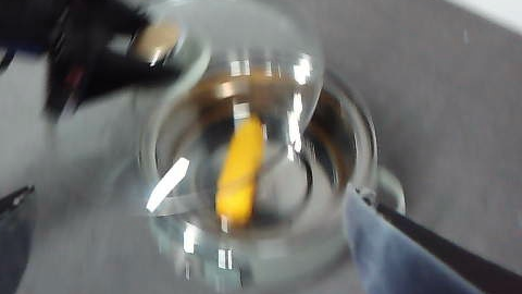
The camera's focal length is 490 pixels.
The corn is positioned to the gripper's right.
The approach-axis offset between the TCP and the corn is 14.0 inches.
